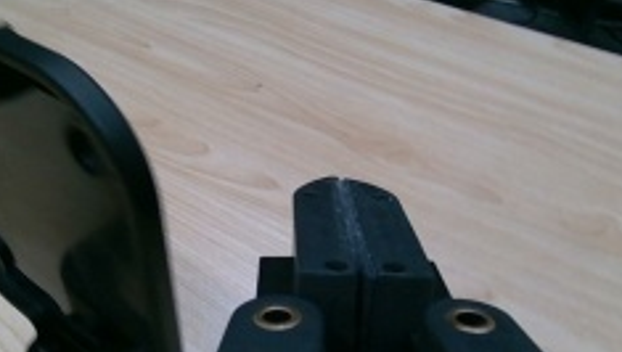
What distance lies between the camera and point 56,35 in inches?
16.76

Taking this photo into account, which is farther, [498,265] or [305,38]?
[305,38]

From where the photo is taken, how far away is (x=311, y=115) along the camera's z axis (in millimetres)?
348

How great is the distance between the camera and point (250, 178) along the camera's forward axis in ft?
1.002

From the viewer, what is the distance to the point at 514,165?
31.2cm

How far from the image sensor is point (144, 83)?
0.376 meters

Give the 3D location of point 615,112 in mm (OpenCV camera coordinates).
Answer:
(179, -37, 346)

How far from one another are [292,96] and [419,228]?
13.0 cm

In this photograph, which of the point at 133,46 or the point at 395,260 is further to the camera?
the point at 133,46

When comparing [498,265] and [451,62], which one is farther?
[451,62]

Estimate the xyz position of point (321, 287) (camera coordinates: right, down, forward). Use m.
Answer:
(0.001, 0.015, 0.079)

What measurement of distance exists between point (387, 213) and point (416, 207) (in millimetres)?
195

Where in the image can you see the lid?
[43, 189]

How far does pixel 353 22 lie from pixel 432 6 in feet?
0.216

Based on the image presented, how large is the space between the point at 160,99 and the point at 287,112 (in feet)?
0.269

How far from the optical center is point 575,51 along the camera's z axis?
15.72 inches

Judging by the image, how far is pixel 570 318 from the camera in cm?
23.9

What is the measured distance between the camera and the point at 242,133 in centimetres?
33.5
